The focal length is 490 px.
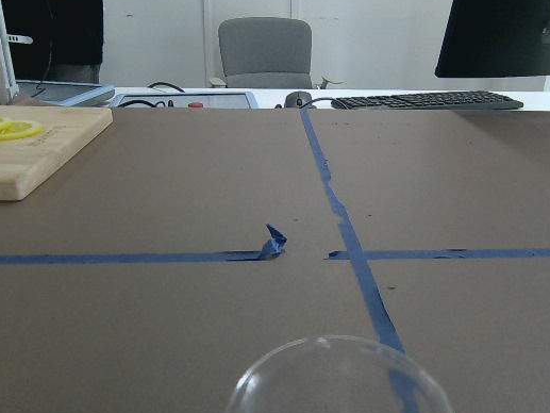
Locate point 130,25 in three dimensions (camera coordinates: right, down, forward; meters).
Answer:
(-0.697, -0.876, 2.390)

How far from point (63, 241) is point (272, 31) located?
2112 millimetres

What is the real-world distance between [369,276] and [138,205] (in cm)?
18.5

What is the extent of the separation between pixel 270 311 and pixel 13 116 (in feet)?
1.39

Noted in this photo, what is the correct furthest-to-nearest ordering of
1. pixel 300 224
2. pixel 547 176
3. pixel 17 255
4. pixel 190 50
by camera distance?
pixel 190 50
pixel 547 176
pixel 300 224
pixel 17 255

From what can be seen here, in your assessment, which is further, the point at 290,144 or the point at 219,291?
the point at 290,144

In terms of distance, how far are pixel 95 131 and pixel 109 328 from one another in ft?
1.09

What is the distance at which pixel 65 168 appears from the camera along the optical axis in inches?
17.39

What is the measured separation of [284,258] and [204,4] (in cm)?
231.9

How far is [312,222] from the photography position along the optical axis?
35.1 cm

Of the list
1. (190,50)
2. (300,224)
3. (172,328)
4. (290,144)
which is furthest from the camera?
(190,50)

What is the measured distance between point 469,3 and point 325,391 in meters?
0.64

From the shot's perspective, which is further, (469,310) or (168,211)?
(168,211)

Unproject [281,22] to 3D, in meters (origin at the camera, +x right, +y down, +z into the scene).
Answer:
(0.030, -0.844, 2.258)

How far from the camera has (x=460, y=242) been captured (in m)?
0.33

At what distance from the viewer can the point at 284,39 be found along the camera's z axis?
89.98 inches

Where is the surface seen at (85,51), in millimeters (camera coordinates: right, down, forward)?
(-609, -499, 1600)

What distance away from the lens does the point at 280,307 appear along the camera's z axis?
25.8 centimetres

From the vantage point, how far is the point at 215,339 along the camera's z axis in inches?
9.23

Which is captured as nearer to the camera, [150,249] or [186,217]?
[150,249]

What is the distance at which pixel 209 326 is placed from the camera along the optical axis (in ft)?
0.80

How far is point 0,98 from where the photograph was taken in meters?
0.62

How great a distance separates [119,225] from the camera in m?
0.34
